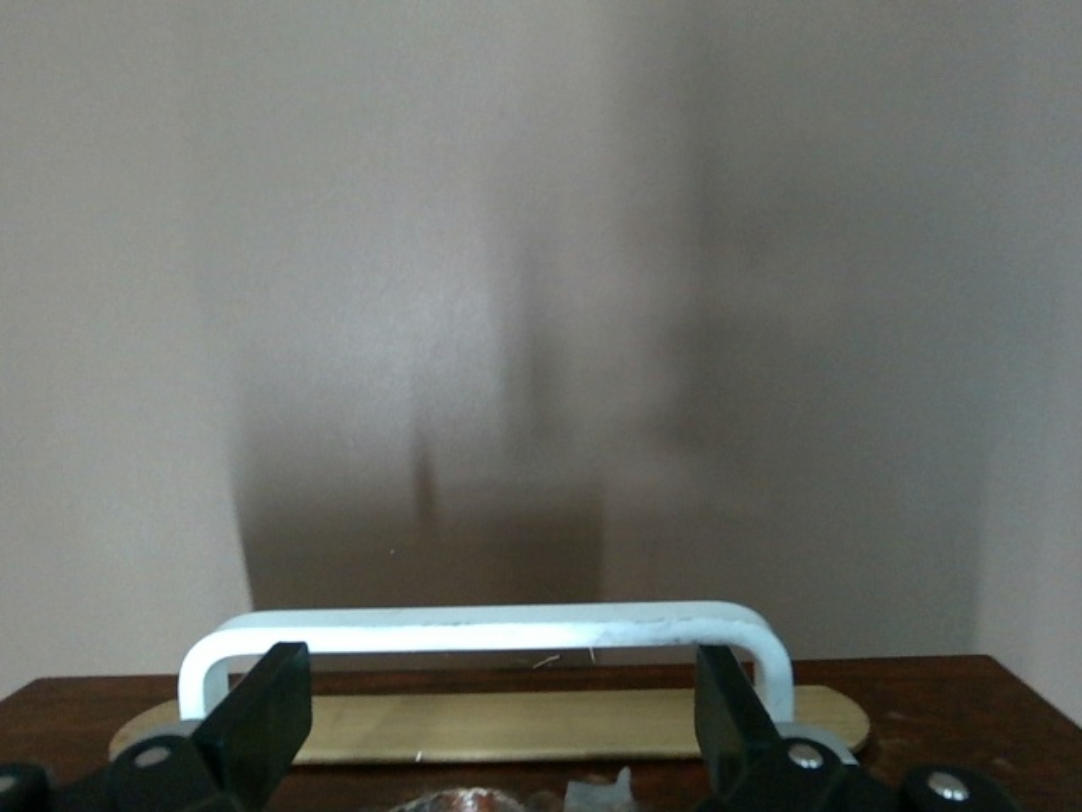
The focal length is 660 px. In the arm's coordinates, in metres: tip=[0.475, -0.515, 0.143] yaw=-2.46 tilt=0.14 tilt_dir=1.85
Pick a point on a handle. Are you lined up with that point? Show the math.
Handle: pixel (491, 633)
Spot straight below the gripper: (510, 636)
Gap right in the picture: about -0.006 m
Gap up in the picture: about 0.001 m
Picture right, in the arm's axes = (cos(yaw), sin(yaw)) = (cos(-2.46), sin(-2.46)) = (-0.777, -0.630)
Picture up, in the arm's axes = (-sin(yaw), cos(yaw)) = (0.630, -0.777)
Move = gap right * picture right + gap up * picture up = -0.006 * (-0.777, -0.630) + 0.001 * (0.630, -0.777) = (0.005, 0.003) m
New position = tip + move = (0.475, -0.515) + (0.005, 0.003) = (0.480, -0.512) m
Length of the move = sqrt(0.005^2 + 0.003^2) = 0.006 m
Lined up (within 0.02 m)? 0.006 < 0.02, so yes
